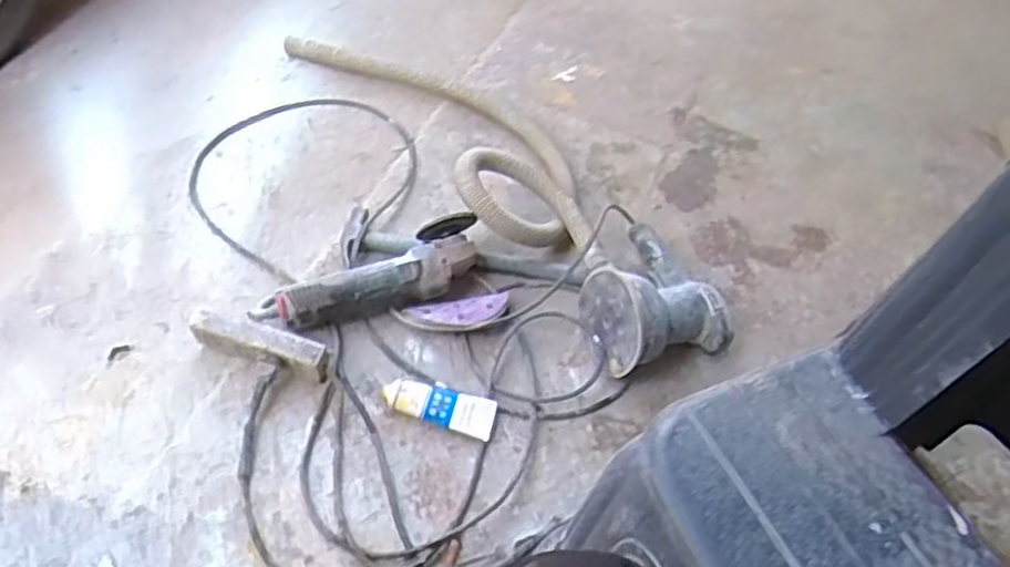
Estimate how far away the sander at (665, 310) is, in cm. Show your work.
Edge pixels: (628, 232), (732, 334)
Actual span ≈ 19.7 cm
Span in the image = √((732 − 628)² + (334 − 232)²) = 146 px
Focal length ≈ 810 px
Depth = focal length × actual span / span in the image = 810 × 19.7 / 146 = 109.3 cm
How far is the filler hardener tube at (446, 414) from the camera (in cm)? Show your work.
Edge pixels: (382, 392), (494, 422)
Actual span ≈ 14.4 cm
Span in the image = √((494 − 382)² + (422 − 392)²) = 116 px
Depth = focal length × actual span / span in the image = 810 × 14.4 / 116 = 100.6 cm
